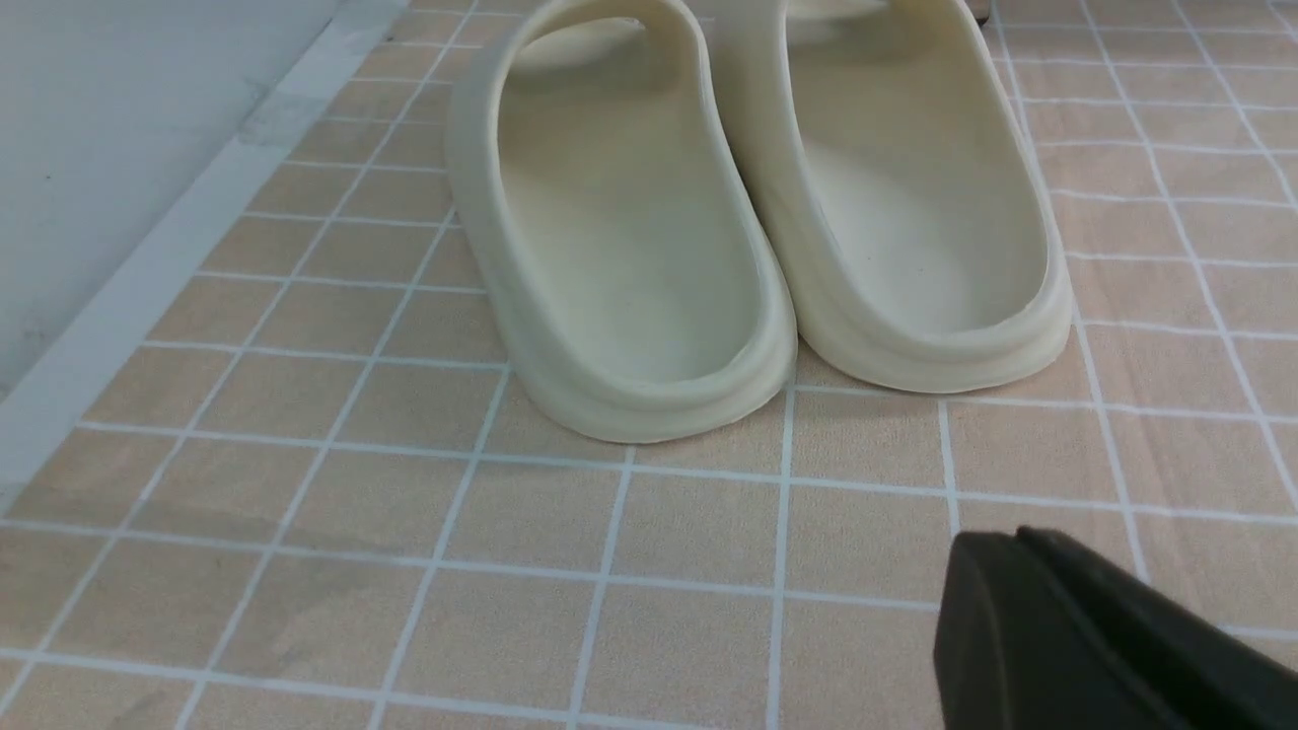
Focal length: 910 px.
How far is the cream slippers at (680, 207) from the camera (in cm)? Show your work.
Physical size: about 19.8 cm
Opposite edges: (470, 242), (1025, 151)
Size in pixels = sqrt((1025 - 470)^2 + (242 - 151)^2) = 562 px
Depth = focal length * physical size / size in pixels = 910 * 19.8 / 562 = 32.1 cm
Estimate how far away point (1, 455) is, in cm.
29.8
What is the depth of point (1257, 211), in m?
0.36
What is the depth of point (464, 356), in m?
0.32
